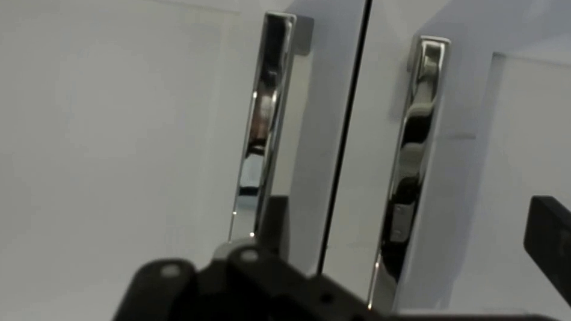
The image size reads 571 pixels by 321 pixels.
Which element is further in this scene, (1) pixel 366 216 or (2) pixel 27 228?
(2) pixel 27 228

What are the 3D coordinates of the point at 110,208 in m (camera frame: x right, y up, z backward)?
(-0.090, -0.025, -0.237)

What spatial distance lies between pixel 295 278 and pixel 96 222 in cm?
17.2

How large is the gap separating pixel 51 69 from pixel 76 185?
6.1cm

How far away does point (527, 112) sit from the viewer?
0.186m

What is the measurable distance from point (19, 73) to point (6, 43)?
0.055ft

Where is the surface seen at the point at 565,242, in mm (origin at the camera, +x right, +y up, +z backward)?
(84, -25, -126)

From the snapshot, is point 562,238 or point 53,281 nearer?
point 562,238

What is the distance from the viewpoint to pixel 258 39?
211mm

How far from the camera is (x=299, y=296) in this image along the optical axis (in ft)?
0.300

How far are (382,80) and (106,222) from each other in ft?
0.517

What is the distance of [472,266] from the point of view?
0.638 feet

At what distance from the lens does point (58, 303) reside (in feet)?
0.814

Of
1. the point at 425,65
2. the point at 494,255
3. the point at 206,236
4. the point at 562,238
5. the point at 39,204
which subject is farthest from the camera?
the point at 39,204

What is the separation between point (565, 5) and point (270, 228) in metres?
0.157

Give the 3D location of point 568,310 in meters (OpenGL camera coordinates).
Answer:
(0.127, -0.068, -0.188)

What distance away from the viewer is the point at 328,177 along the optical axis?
20.3 centimetres

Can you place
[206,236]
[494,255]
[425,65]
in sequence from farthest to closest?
[206,236] > [494,255] > [425,65]

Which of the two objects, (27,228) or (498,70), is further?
(27,228)

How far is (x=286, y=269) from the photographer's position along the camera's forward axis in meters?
0.109

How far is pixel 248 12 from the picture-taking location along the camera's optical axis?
211 mm

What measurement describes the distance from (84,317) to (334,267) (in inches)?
5.49

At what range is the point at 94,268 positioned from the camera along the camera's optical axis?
242 millimetres
